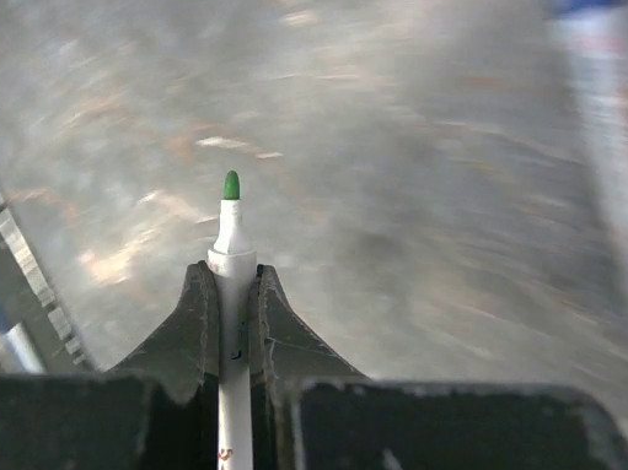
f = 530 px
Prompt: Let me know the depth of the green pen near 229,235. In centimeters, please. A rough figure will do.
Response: The green pen near 229,235 sits about 13 cm away.

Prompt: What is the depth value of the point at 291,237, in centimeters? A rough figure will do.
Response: Around 20 cm.

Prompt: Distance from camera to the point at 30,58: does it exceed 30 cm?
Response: nope

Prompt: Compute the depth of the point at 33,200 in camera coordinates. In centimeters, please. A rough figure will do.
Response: About 27 cm from the camera.

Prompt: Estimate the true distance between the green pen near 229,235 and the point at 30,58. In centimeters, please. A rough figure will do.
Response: I get 19 cm.

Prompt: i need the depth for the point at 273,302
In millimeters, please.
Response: 112 mm from the camera.

